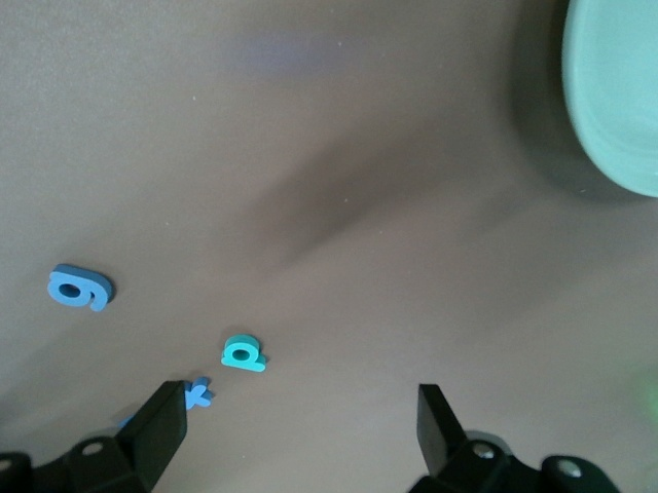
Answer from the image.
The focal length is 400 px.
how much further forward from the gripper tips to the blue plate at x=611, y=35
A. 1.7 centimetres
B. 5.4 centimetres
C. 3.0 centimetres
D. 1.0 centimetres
B.
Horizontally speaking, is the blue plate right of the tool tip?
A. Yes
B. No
A.
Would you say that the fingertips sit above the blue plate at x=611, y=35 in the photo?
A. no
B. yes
A.
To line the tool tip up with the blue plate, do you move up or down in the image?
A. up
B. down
A.
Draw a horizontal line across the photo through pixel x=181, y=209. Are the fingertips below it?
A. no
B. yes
B.
